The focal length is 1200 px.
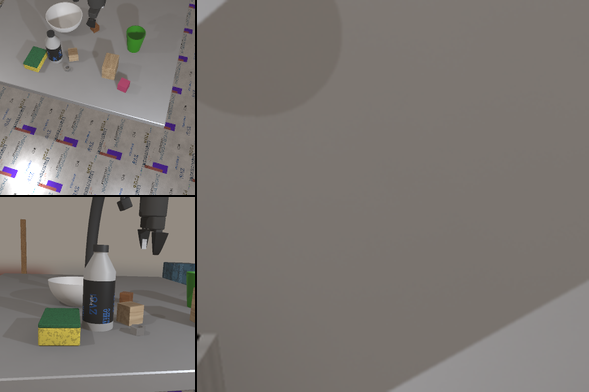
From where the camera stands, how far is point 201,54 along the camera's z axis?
26.2cm

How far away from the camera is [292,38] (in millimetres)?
259

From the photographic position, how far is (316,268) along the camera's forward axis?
0.283m

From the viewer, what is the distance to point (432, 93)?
262 mm

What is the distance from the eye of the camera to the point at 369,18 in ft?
0.838
